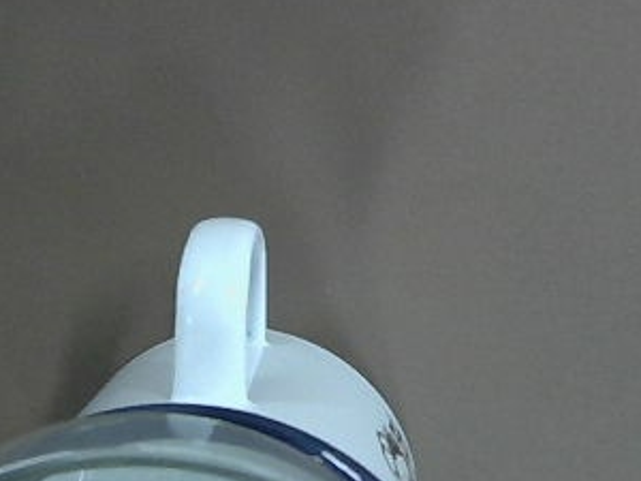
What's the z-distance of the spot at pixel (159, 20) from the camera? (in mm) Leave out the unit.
263
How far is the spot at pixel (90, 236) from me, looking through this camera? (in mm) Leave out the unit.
272
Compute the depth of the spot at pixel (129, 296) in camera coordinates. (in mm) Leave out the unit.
274
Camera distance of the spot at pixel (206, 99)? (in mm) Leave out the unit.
265
